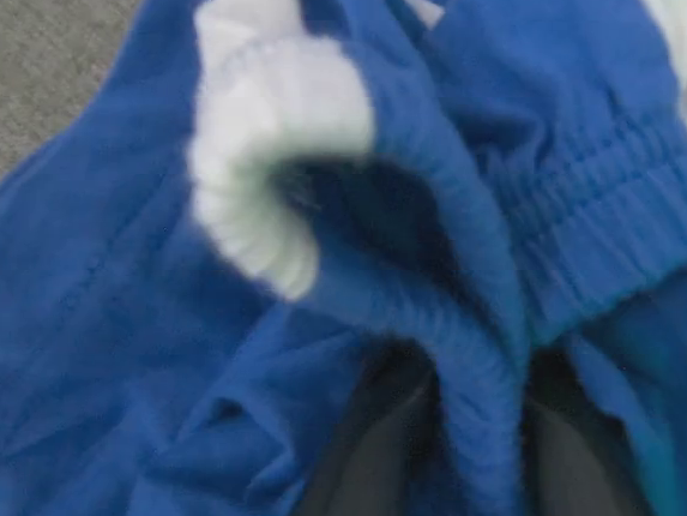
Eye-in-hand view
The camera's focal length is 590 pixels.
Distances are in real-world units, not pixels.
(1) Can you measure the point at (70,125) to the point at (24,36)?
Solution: ~0.024 metres
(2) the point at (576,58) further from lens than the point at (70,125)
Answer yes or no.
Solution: No
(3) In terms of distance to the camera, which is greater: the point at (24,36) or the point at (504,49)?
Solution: The point at (24,36)
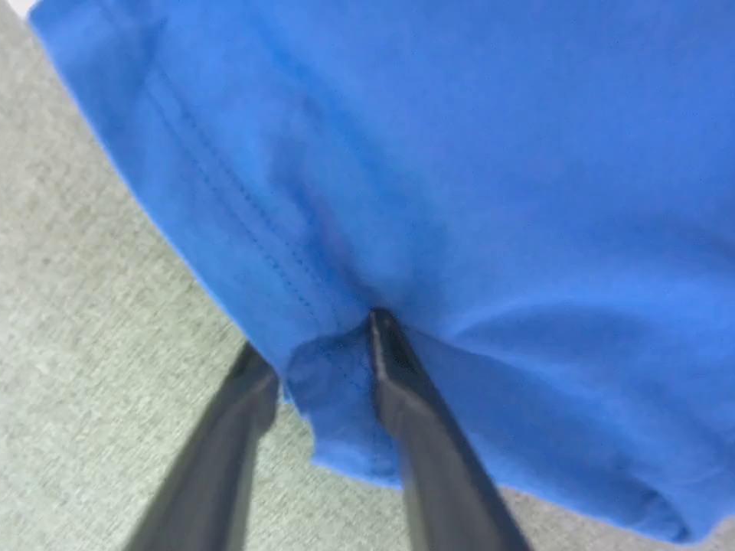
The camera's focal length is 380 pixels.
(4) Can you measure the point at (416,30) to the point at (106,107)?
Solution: ~0.069 metres
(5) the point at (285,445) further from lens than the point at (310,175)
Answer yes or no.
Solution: Yes
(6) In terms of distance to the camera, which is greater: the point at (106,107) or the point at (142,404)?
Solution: The point at (142,404)
